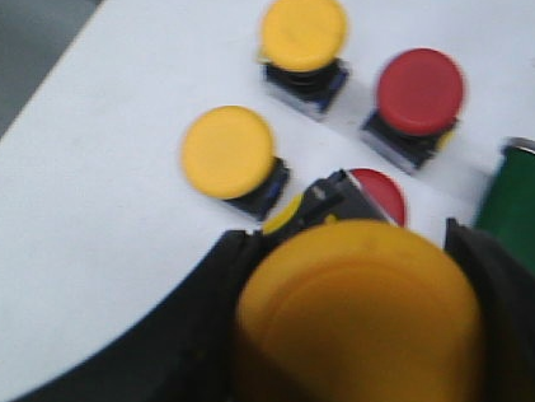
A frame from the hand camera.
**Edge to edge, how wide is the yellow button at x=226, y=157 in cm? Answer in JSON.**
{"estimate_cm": 3.6}

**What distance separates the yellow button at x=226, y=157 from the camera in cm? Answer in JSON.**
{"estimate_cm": 24.7}

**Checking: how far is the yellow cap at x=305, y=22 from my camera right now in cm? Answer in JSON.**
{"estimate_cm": 26.5}

